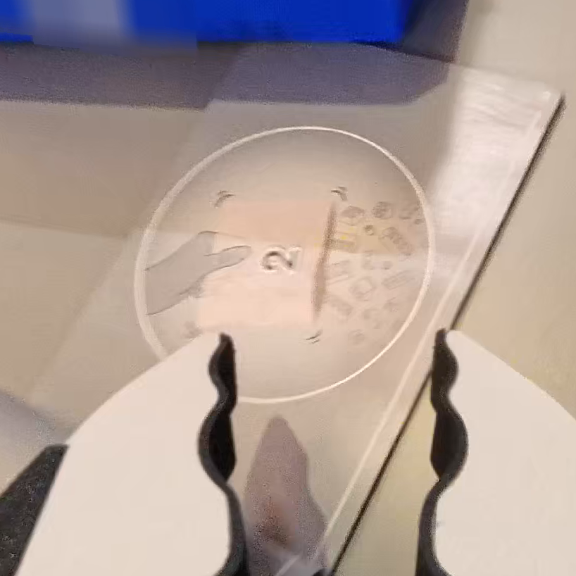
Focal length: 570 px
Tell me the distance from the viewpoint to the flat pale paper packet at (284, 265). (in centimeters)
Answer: 20.4 centimeters
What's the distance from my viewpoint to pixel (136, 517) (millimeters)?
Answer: 76 millimeters
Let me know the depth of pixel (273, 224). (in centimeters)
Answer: 21.3 centimeters
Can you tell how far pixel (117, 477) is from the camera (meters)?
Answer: 0.083 meters
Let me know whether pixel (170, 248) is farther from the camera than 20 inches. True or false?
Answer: false
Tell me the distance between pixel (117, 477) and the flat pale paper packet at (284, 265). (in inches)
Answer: 5.0 inches
